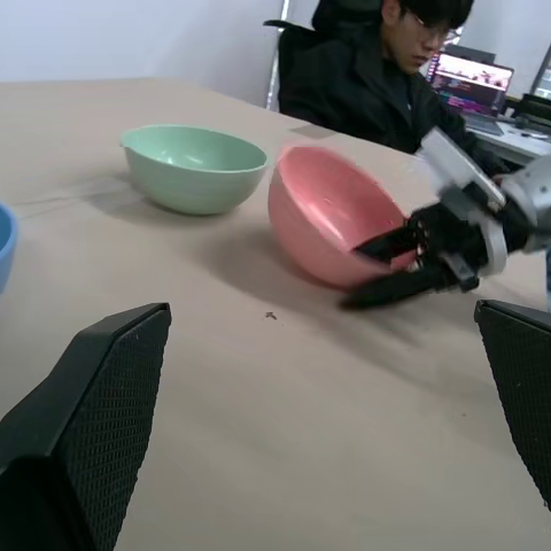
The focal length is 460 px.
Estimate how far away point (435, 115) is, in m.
1.08
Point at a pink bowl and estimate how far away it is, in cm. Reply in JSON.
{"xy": [330, 207], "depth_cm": 42.2}
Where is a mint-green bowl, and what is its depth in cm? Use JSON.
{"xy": [199, 171], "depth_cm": 36.9}
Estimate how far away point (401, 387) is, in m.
0.28
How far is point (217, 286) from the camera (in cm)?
32.7
